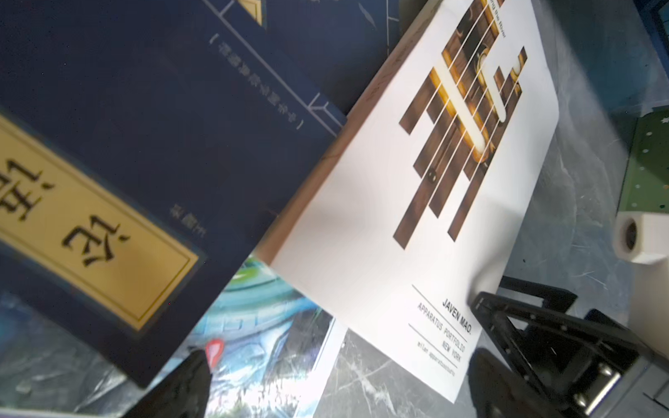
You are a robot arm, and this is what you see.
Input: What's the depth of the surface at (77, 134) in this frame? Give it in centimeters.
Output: 10.2
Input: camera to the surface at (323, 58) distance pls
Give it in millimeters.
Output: 154
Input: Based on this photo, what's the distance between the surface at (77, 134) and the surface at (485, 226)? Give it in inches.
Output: 9.0
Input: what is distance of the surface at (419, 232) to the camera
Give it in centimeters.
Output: 16.0
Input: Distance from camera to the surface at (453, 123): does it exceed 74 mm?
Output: yes
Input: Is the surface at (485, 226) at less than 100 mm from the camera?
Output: no
